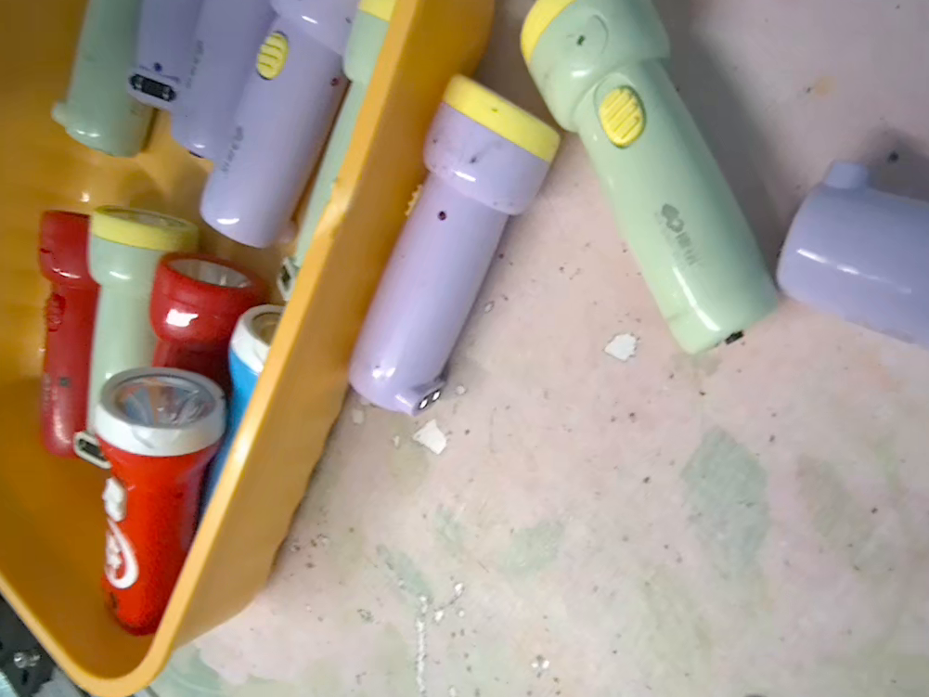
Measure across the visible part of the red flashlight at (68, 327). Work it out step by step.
Actual size ≈ 11.7 cm
Opposite edges: (66, 211), (71, 452)
Size in pixels = √((71 − 66)² + (452 − 211)²) = 241 px
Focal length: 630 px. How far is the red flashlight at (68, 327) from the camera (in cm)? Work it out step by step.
Distance = focal length × actual size ÷ size in pixels = 630 × 11.7 ÷ 241 = 30.6 cm
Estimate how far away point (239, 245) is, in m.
0.32
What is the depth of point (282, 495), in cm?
27.9
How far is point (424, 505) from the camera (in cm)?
28.3
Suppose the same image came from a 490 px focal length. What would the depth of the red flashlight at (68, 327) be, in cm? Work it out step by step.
Distance = focal length × actual size ÷ size in pixels = 490 × 11.7 ÷ 241 = 23.8 cm
